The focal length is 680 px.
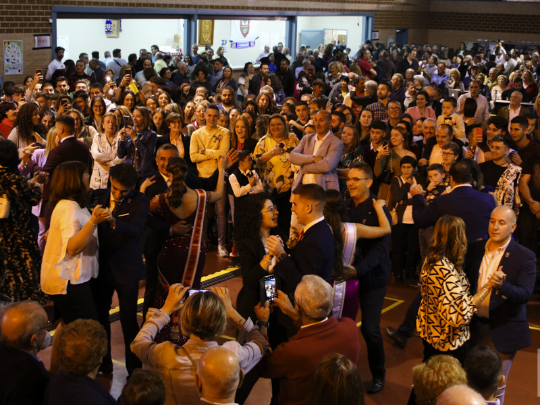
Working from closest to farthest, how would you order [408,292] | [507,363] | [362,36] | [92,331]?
[92,331], [507,363], [408,292], [362,36]

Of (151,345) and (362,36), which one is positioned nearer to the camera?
(151,345)

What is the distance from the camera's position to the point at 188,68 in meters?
19.4

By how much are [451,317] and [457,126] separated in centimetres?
574

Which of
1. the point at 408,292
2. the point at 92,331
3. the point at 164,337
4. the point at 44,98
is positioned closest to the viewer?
the point at 92,331

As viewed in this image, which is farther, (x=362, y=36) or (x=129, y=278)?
(x=362, y=36)

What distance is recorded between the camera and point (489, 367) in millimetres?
3674

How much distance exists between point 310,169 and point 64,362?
4789 mm

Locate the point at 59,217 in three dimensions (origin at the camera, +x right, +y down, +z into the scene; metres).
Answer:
(-1.57, 0.11, 5.07)

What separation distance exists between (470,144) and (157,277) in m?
4.72

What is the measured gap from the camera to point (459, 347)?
474 cm

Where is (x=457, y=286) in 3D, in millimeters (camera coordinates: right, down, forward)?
(1267, 568, 4596)

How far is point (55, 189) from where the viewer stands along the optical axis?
510 cm

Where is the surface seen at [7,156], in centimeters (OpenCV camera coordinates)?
(-227, -40, 590)

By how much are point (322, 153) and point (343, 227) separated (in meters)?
2.76

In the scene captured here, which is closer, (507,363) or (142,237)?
(507,363)

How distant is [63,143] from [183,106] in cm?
486

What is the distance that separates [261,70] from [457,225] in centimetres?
1263

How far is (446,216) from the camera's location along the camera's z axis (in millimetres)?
4775

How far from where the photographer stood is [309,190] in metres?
4.79

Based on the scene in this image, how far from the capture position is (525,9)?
32217mm

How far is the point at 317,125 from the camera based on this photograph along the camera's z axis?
7828 mm

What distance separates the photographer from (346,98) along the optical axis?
39.7 ft
